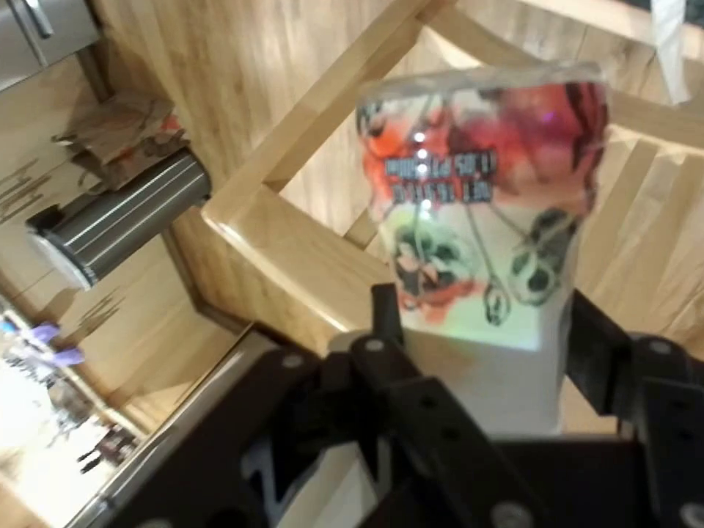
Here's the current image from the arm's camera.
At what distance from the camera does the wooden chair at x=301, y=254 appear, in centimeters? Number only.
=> 46.8
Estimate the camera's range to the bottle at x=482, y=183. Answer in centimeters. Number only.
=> 11.3
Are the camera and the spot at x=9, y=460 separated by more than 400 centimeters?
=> no
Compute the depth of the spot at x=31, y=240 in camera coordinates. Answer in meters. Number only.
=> 2.032
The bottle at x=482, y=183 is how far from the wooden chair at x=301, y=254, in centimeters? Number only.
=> 36.2
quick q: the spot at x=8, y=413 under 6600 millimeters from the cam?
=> yes
